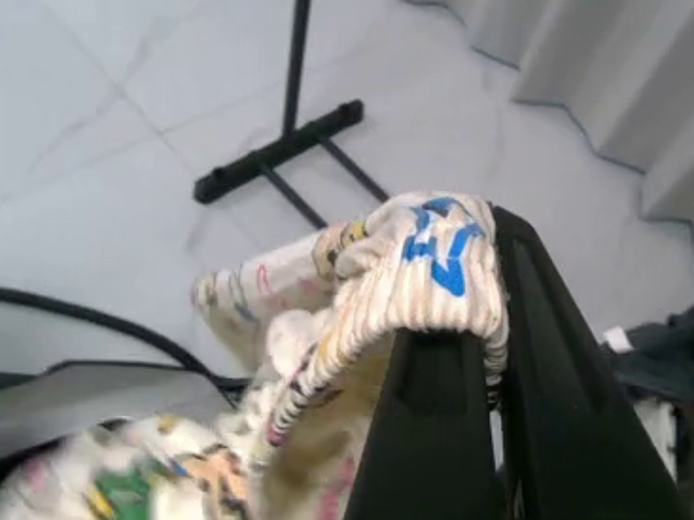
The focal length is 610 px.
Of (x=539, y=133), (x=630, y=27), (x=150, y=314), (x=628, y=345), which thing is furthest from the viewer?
(x=539, y=133)

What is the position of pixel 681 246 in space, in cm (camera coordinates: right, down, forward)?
(74.1, -2.8, 127.0)

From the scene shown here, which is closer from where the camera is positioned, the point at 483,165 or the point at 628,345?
the point at 628,345

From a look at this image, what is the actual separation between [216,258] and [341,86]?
20.09 inches

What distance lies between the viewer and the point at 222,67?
1304 millimetres

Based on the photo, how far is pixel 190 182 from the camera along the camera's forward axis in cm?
114.7

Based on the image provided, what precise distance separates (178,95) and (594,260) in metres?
0.903

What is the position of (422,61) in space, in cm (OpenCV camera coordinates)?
(18.2, -47.4, 143.3)

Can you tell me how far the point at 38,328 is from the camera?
96.9 cm

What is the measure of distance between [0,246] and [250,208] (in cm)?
38.9

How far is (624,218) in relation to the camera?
4.221 ft

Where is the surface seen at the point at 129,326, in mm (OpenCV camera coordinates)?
(-329, 101, 987)

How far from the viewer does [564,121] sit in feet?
4.604

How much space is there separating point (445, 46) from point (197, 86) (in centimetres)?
60.2

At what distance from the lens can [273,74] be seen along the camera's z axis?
1323 millimetres

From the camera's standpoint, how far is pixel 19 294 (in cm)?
98.6

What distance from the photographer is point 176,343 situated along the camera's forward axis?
990 millimetres

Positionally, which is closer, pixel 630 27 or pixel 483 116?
pixel 630 27

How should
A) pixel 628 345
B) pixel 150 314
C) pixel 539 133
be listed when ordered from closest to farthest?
pixel 628 345, pixel 150 314, pixel 539 133

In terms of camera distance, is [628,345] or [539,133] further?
[539,133]

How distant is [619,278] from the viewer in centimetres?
120.5

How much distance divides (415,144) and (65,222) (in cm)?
67.5

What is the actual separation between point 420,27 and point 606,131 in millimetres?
526
